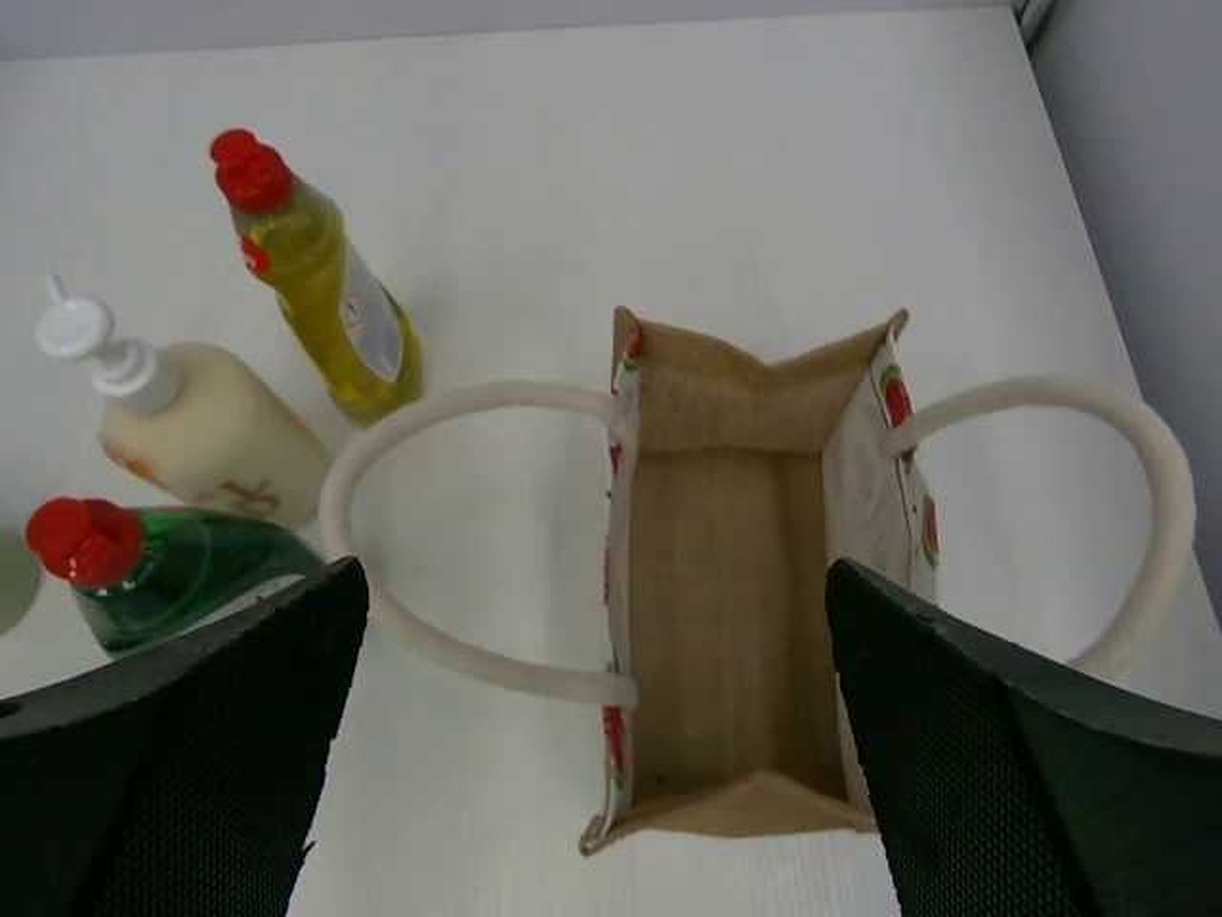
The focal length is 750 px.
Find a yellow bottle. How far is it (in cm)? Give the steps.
Pixel: (354, 329)
Edge pixels: (277, 292), (351, 245)
Span in the image = sqrt((351 - 277)**2 + (292 - 245)**2) = 88 px
Physical span ~ 4.4 cm
Depth = focal length * physical span / span in the image = 750 * 4.4 / 88 = 37.5 cm
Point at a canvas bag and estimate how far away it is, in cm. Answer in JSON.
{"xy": [757, 472], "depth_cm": 45.8}
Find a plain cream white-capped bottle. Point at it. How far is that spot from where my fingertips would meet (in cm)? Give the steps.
Where the fingertips would meet: at (592, 566), depth ~ 14.9 cm
Plain cream white-capped bottle: at (193, 421), depth ~ 35.3 cm
Forward = object depth - fingertip depth = 35.3 - 14.9 = 20.4 cm
Right of the fingertips ~ -19.5 cm
Down from the fingertips ~ -4.1 cm
Straight-line distance = sqrt(forward**2 + right**2 + down**2) = sqrt(20.4**2 + (-19.5)**2 + (-4.1)**2) = 28.5 cm
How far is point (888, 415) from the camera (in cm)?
31.8
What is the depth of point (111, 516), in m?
0.264
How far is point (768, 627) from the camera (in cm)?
43.0
